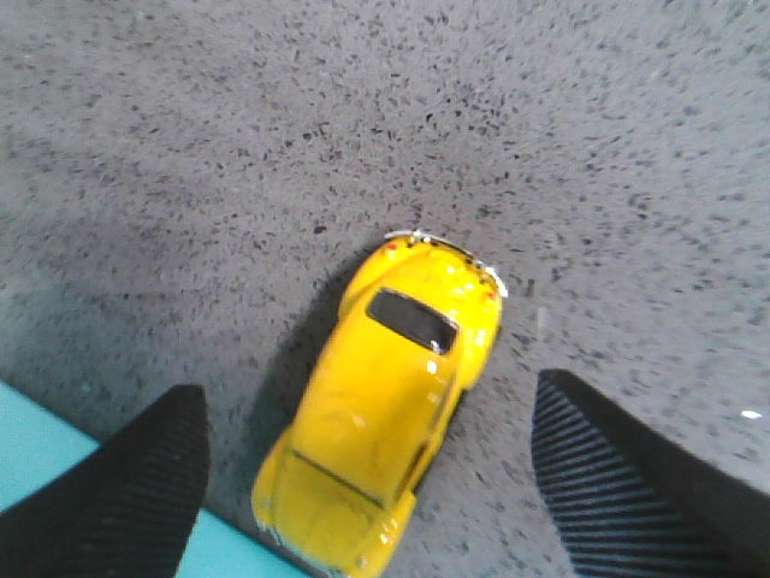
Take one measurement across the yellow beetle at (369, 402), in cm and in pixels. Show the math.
True span ~ 4.3 cm
Edges: (312, 374), (443, 438)
Apparent span = sqrt((443 - 312)**2 + (438 - 374)**2) = 146 px
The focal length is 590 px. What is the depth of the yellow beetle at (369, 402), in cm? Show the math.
Distance from the camera = focal length * true span / apparent span = 590 * 4.3 / 146 = 17.4 cm
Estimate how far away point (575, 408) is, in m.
0.10
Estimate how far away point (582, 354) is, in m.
0.18
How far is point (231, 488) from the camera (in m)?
0.21
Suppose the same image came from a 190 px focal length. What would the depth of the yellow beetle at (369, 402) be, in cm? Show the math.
Distance from the camera = focal length * true span / apparent span = 190 * 4.3 / 146 = 5.6 cm
